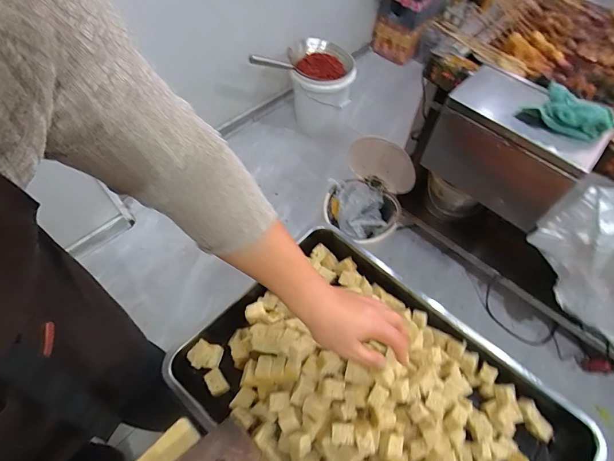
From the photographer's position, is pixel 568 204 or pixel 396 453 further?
pixel 568 204

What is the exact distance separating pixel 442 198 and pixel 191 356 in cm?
103.5

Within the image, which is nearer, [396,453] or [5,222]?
[5,222]

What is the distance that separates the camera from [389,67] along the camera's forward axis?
2.202 meters

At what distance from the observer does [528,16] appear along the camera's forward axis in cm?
93.5

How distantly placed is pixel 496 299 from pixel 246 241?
1.314 meters

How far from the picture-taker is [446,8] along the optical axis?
6.780ft

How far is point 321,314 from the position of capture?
0.424 metres

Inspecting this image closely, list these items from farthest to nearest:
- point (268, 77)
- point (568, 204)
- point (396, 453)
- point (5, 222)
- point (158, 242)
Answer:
point (268, 77)
point (158, 242)
point (568, 204)
point (396, 453)
point (5, 222)

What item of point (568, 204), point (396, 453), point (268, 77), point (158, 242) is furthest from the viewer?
point (268, 77)

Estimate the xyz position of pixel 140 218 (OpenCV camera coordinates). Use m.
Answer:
(-0.718, -0.053, 1.587)

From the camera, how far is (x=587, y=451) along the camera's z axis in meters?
0.516

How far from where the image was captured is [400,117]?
1792mm

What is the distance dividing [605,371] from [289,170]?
150.5cm

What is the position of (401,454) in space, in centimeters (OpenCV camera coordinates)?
(13.1, 30.9, 48.7)

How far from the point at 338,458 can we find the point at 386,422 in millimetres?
83

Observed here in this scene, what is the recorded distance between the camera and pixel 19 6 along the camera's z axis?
0.168 metres

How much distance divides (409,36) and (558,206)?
1.768 m

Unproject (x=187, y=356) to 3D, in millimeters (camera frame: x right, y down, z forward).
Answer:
(-194, 207, 595)

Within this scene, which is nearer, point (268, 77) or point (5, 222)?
point (5, 222)

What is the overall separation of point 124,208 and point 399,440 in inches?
57.79

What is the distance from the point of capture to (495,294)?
137.2cm

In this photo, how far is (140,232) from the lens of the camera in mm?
1561
